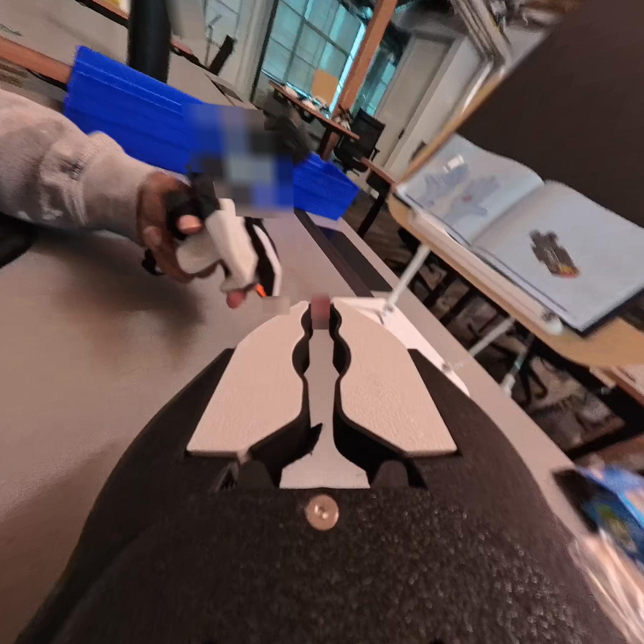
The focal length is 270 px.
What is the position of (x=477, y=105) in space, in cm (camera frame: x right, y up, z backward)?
(20.3, 28.3, -35.3)

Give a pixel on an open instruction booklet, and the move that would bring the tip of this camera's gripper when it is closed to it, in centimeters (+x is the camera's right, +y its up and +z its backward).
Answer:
(522, 223), offset (21.7, 9.8, -14.8)

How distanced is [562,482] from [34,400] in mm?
578

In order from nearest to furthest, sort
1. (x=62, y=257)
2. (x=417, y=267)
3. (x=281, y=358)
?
(x=281, y=358) → (x=62, y=257) → (x=417, y=267)

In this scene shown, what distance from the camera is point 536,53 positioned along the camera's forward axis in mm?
330

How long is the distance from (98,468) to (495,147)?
19.32 inches

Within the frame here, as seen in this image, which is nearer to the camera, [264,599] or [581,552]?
[264,599]

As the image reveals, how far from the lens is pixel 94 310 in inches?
9.61

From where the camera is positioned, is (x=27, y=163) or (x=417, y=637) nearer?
(x=417, y=637)

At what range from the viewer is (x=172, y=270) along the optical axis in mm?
240

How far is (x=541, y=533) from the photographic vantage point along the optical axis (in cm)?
5.0

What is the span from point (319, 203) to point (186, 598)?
745 millimetres

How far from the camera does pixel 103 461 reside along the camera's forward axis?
0.173m

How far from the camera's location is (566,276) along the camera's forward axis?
26.3 cm

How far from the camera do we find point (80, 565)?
0.046 m

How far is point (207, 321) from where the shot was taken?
0.963ft

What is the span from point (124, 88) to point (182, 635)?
0.816m

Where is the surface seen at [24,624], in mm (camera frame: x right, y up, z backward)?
(-133, -136, -121)
